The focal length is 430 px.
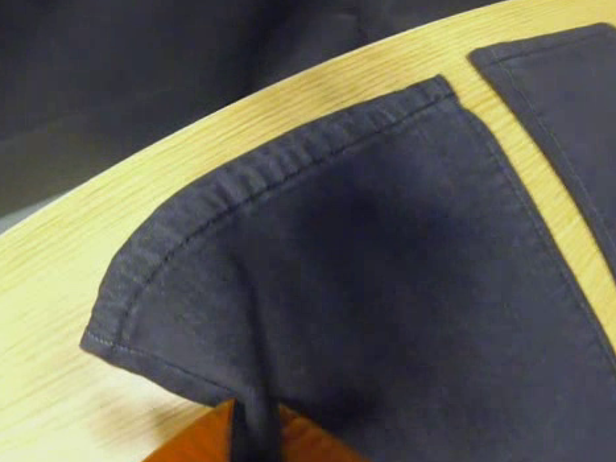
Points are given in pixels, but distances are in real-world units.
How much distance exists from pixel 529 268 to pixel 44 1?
2.151 ft

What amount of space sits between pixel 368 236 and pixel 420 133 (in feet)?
0.208

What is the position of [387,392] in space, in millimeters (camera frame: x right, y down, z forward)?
(33, 73, 157)

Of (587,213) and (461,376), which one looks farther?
(587,213)

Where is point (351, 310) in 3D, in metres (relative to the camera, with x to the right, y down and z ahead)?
(0.018, 0.035, 0.163)

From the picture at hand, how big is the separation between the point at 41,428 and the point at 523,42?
14.04 inches

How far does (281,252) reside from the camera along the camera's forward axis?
163 millimetres

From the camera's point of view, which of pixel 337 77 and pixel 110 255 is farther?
pixel 337 77

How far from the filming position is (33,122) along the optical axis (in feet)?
2.143

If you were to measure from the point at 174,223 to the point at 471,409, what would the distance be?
0.154 metres

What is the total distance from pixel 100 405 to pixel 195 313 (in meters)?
0.061

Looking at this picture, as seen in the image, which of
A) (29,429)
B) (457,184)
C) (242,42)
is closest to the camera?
(29,429)

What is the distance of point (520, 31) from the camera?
0.769 feet

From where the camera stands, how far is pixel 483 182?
190 millimetres

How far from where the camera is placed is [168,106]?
0.820 meters

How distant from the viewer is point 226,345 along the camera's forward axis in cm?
14.8

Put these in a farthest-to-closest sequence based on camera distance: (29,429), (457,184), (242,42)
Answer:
1. (242,42)
2. (457,184)
3. (29,429)

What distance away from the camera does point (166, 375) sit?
0.468ft

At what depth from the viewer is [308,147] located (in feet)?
0.574

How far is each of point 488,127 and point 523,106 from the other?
36 mm

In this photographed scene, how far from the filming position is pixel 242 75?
842mm

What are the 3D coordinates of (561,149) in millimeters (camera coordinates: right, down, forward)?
(147, -52, 208)
